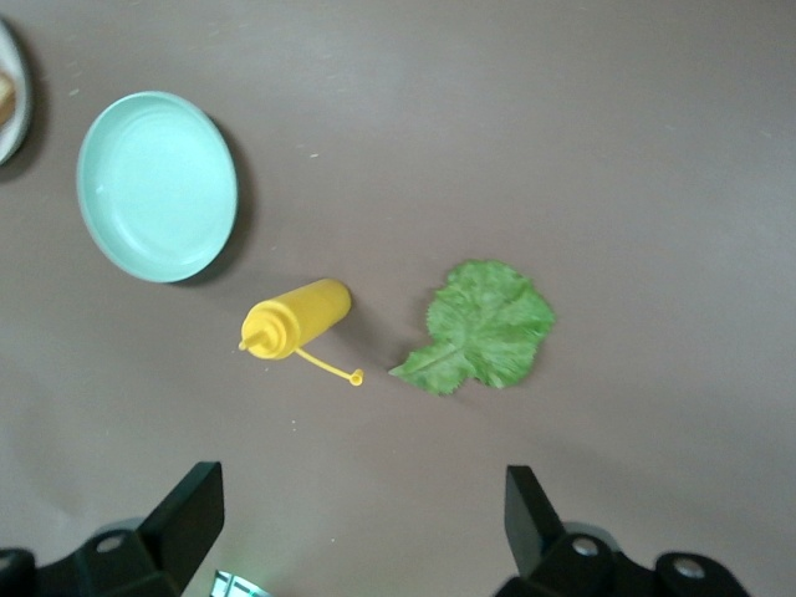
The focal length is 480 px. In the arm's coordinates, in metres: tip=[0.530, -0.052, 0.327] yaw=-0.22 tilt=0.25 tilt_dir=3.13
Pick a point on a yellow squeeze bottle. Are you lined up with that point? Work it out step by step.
Yellow squeeze bottle: pixel (280, 323)
Where the gripper would land: (466, 308)
Offset right in the picture ≈ -0.127 m
Offset up in the picture ≈ 0.009 m (measured parallel to the ground, though from here the point appears below the landing spot)
Picture right, in the arm's axes = (cos(yaw), sin(yaw)) = (cos(-0.22), sin(-0.22)) = (0.976, -0.218)
Picture up, in the arm's axes = (-sin(yaw), cos(yaw)) = (0.218, 0.976)
Move = offset right × picture right + offset up × picture up = -0.127 × (0.976, -0.218) + 0.009 × (0.218, 0.976) = (-0.122, 0.036) m
New position = tip + move = (0.530, -0.052) + (-0.122, 0.036) = (0.408, -0.016) m
Distance to move = √((-0.122)² + 0.036²) = 0.127 m
Lined up (within 0.02 m)? 0.127 ≥ 0.02, so no
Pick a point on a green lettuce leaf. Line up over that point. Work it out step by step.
Green lettuce leaf: pixel (488, 320)
Where the gripper would land: (466, 308)
Offset right in the picture ≈ 0.021 m
Offset up in the picture ≈ -0.012 m
Picture right, in the arm's axes = (cos(yaw), sin(yaw)) = (cos(-0.22), sin(-0.22)) = (0.976, -0.218)
Picture up, in the arm's axes = (-sin(yaw), cos(yaw)) = (0.218, 0.976)
Move = offset right × picture right + offset up × picture up = 0.021 × (0.976, -0.218) + (-0.012) × (0.218, 0.976) = (0.018, -0.016) m
New position = tip + move = (0.530, -0.052) + (0.018, -0.016) = (0.548, -0.068) m
Distance to move = √(0.018² + (-0.016)²) = 0.024 m
Lined up already (within 0.02 m)? 0.024 ≥ 0.02, so no
